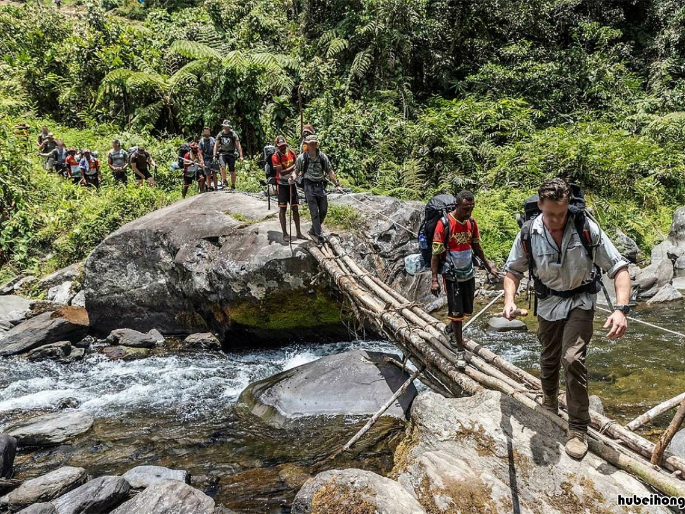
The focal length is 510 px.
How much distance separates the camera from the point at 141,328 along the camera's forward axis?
1048cm

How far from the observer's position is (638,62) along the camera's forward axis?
893 inches

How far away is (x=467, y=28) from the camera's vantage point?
2264 centimetres

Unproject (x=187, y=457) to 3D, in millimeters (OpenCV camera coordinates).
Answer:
(-1821, 2357, 6021)

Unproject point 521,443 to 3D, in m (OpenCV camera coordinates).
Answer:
(1.43, 1.49, 4.04)

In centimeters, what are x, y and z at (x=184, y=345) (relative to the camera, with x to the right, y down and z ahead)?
(-302, 169, 980)

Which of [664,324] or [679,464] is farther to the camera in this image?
[664,324]

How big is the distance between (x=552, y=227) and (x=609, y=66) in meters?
21.3

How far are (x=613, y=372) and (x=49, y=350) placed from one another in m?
9.70

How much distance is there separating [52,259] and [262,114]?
887 centimetres

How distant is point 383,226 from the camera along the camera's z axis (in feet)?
32.7

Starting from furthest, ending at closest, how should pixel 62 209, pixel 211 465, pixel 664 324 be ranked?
pixel 62 209, pixel 664 324, pixel 211 465

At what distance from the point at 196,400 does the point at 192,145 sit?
8.68m

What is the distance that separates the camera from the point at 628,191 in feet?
54.6

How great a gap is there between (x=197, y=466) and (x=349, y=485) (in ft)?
9.18

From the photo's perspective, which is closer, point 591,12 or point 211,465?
point 211,465

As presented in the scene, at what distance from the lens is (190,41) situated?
20.1 meters

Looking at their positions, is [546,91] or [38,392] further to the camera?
[546,91]

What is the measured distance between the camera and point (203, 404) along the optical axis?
741 centimetres

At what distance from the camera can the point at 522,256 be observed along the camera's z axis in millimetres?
4085

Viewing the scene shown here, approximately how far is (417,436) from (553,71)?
66.4 ft

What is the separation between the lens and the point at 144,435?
6562 mm

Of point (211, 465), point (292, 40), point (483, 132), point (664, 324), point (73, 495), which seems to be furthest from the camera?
point (292, 40)
